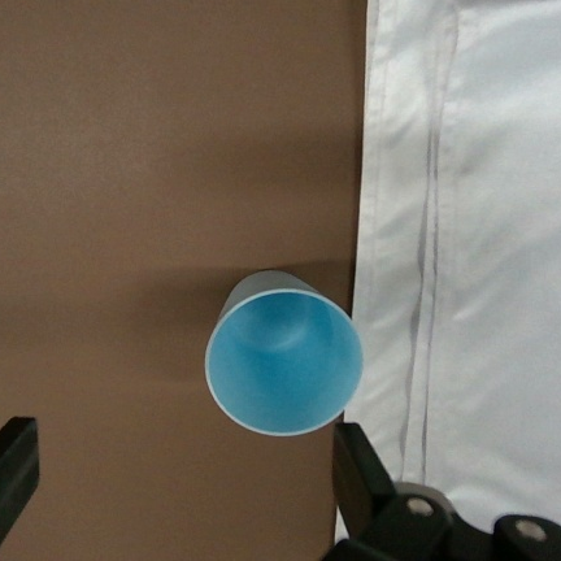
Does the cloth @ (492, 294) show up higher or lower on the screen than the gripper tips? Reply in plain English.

In the photo, the cloth @ (492, 294) appears higher than the gripper tips.

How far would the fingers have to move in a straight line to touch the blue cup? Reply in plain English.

I estimate 6.6 inches.

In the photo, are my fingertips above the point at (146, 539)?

Yes.

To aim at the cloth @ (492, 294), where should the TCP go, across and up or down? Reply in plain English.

I'd say 7.2 inches right and 0.9 inches up.

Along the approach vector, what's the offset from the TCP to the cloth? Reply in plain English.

Looks like 6.1 inches.

